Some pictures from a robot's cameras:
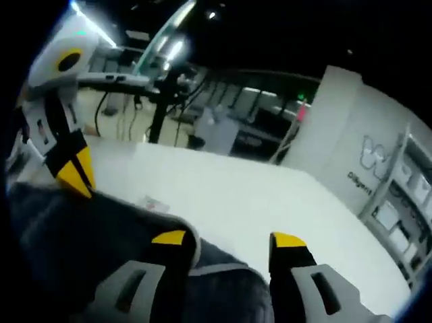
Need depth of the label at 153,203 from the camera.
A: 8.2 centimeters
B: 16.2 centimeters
B
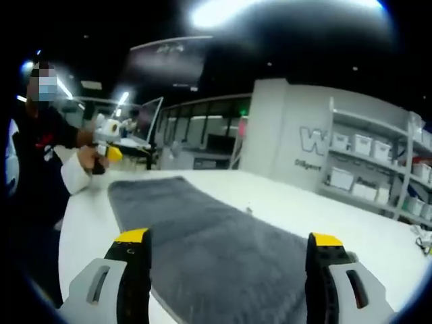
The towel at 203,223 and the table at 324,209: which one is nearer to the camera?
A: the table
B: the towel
B
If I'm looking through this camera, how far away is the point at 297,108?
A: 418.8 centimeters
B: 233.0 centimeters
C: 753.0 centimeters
B
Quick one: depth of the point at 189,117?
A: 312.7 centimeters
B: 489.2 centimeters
B
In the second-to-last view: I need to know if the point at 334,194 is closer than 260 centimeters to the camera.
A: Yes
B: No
A
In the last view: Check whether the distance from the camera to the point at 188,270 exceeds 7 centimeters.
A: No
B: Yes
B
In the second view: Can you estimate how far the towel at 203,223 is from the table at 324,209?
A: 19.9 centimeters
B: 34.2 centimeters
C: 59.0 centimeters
C
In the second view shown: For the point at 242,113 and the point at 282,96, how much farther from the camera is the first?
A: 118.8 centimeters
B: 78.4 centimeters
A
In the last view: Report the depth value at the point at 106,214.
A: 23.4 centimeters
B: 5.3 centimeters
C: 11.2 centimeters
A
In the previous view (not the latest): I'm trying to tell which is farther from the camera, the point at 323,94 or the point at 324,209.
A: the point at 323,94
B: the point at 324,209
A
